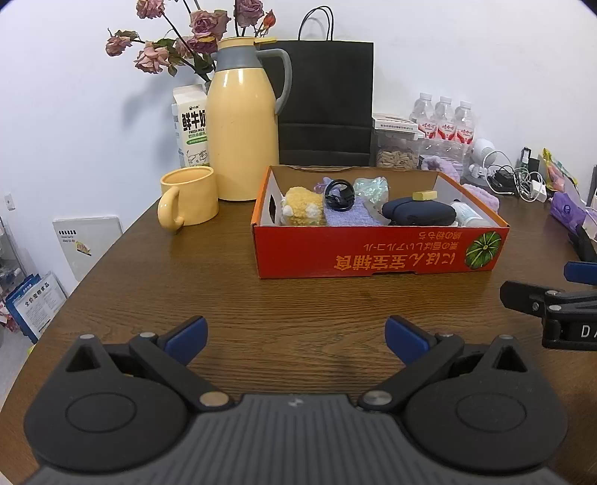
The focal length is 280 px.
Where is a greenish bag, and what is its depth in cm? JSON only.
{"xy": [371, 187], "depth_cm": 43.5}
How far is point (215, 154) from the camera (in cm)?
47.7
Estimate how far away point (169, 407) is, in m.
0.05
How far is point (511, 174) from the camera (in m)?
0.61
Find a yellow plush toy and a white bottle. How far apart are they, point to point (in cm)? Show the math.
Yellow plush toy: at (302, 207), depth ≈ 35.4 cm
White bottle: at (468, 216), depth ≈ 31.8 cm
Gap across the image ≈ 22.1 cm
Depth gap = 35.4 − 31.8 = 3.6 cm
Total distance = √(gap across the image² + depth gap²) = √(22.1² + 3.6²) = 22.4 cm
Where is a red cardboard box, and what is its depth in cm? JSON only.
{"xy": [377, 257], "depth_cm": 30.4}
